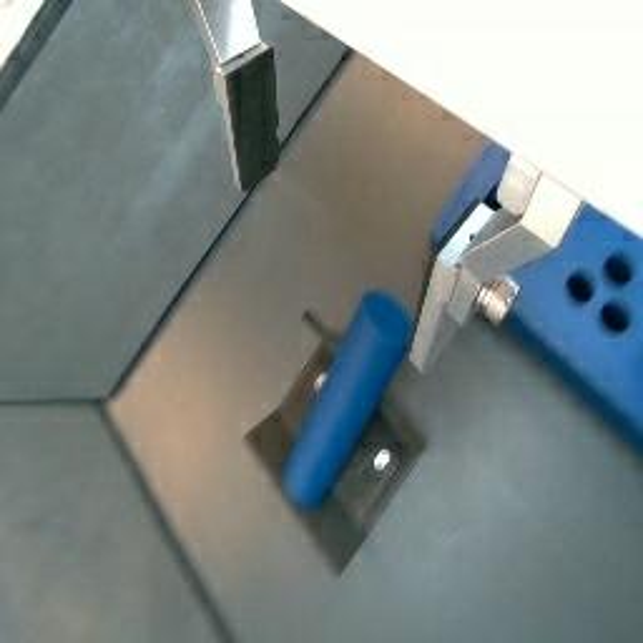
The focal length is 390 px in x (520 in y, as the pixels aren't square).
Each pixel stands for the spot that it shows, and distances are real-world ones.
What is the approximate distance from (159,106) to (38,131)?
0.365 ft

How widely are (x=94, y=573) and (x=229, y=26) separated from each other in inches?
14.88

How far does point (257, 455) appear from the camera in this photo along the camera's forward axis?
1.143 feet

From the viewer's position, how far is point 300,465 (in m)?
0.32

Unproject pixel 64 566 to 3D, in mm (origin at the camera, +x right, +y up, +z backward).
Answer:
(-228, -168, -354)

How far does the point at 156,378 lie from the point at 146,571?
147 millimetres

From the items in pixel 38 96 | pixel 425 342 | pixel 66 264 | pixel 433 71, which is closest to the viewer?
pixel 433 71

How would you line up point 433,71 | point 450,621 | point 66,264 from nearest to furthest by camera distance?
1. point 433,71
2. point 450,621
3. point 66,264

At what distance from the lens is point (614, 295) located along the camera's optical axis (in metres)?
0.28

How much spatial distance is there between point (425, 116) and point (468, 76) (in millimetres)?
347

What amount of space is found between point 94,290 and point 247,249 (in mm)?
164

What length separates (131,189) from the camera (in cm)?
39.8

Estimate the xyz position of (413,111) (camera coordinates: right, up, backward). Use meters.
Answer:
(0.100, 0.160, -0.396)

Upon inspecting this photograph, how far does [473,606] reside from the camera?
0.31m

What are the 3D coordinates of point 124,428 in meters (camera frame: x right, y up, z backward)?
(-0.212, -0.089, -0.435)

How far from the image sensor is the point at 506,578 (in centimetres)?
31.1

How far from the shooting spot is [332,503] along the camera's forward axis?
345 mm

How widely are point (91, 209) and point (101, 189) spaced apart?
0.73 inches

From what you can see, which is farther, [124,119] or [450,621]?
[124,119]

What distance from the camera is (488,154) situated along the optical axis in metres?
0.32

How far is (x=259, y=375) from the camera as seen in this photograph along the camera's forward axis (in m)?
0.40

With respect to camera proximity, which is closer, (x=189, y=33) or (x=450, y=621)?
(x=450, y=621)
